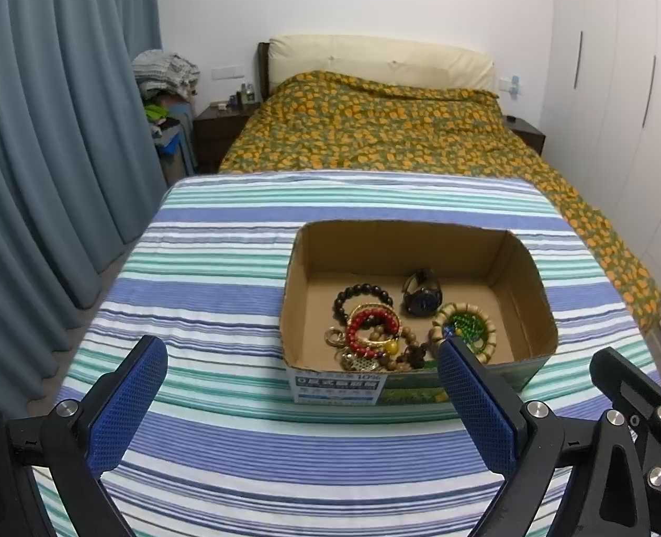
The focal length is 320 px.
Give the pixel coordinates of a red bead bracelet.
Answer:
(369, 327)

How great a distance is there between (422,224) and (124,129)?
1694mm

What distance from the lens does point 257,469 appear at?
0.27 meters

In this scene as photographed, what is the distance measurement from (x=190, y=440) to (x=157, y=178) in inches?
73.48

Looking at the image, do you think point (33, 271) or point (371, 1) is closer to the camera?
point (33, 271)

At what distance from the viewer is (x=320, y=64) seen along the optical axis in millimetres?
1870

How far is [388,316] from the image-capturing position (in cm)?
38.2

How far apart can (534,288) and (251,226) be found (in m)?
0.45

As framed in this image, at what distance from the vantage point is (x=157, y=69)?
160.5 cm

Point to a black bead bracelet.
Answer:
(358,296)

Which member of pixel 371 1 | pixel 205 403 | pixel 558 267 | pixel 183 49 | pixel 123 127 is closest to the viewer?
pixel 205 403

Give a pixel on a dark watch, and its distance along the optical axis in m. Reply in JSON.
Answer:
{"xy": [422, 299], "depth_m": 0.395}

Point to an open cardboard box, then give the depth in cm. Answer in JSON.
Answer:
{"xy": [528, 288], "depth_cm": 35.8}

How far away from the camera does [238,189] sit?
638mm

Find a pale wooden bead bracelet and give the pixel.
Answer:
(491, 342)

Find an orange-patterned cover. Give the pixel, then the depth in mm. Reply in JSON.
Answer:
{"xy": [382, 126], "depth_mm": 1766}

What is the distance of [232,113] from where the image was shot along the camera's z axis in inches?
80.47

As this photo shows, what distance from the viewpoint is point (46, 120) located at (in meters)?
0.87

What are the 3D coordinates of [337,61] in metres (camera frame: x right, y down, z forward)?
(0.074, -1.385, 1.859)

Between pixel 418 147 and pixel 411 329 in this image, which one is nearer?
pixel 411 329

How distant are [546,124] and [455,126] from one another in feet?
4.00

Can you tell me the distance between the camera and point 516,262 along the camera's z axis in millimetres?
387

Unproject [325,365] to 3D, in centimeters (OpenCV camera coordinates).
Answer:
(-0.5, 10.9, 35.4)
